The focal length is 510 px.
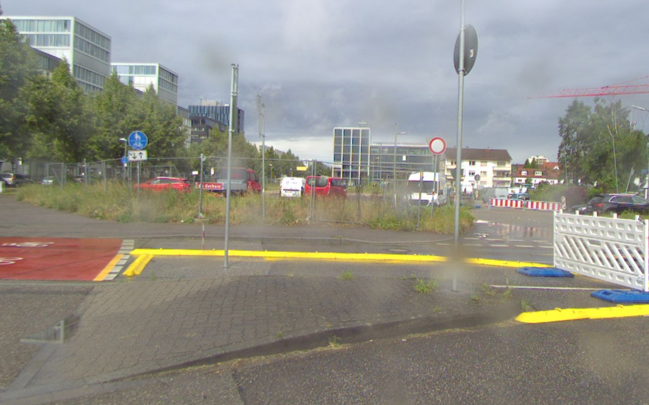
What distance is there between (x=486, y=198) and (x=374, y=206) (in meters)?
29.0

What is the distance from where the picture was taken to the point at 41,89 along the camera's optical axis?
1538 inches

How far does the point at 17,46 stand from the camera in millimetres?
41111

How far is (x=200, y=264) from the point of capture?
388 inches

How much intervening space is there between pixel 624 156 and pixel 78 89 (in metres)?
59.8

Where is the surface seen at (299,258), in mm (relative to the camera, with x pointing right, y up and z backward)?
(-496, -1033, -10045)

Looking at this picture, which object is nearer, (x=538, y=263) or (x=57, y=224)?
(x=538, y=263)

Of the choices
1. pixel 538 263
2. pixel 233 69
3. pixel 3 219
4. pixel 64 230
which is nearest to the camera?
pixel 233 69

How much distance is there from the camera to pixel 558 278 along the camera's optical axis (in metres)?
8.76

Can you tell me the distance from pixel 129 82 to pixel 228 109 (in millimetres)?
57491

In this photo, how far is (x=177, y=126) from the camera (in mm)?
70096

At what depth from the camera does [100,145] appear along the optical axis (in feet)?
188

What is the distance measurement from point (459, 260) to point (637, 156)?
60.1 m

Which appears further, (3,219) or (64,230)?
(3,219)

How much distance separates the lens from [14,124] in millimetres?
38665

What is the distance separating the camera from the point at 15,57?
1505 inches

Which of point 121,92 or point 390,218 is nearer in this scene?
point 390,218

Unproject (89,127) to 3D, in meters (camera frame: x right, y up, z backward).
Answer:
(-23.12, 7.18, -50.37)

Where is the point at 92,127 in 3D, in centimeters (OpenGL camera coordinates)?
(-2283, 718, -5056)

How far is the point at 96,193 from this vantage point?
1873 centimetres

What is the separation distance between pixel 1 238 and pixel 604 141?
210 ft

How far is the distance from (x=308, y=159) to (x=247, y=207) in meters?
2.42

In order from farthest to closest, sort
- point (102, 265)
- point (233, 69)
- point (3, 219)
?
point (3, 219) > point (233, 69) > point (102, 265)
